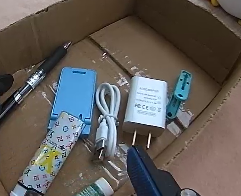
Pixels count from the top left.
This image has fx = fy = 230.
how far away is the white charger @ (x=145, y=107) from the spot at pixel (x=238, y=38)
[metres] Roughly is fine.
0.12 meters

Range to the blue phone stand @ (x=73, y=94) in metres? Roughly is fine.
0.21 meters

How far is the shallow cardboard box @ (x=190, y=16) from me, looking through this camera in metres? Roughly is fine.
0.24 meters

